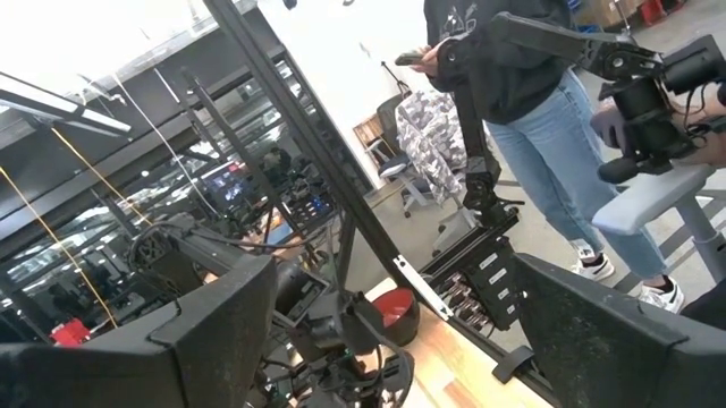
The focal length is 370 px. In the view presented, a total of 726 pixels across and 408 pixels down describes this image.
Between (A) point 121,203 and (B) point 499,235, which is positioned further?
(A) point 121,203

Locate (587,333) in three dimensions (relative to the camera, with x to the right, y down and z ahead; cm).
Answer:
(4.6, 2.6, 7.5)

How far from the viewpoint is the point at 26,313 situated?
12.919 feet

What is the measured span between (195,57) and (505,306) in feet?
15.610

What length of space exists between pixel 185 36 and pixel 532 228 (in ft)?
14.349

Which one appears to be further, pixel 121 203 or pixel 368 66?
pixel 368 66

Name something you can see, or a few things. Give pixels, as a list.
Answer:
- person (533,102)

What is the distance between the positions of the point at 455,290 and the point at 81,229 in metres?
4.675

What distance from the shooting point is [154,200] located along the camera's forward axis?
13.928 ft

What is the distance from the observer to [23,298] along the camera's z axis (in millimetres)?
3927

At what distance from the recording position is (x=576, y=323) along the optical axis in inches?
3.08

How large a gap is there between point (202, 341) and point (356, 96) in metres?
5.409

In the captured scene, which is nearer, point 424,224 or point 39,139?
point 424,224

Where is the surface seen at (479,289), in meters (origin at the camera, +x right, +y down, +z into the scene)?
(0.247, 0.178, 0.796)

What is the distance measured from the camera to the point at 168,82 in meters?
4.315

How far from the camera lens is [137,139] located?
13.689 ft

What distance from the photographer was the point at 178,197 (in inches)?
170.04

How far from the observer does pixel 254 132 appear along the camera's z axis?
4.532 metres
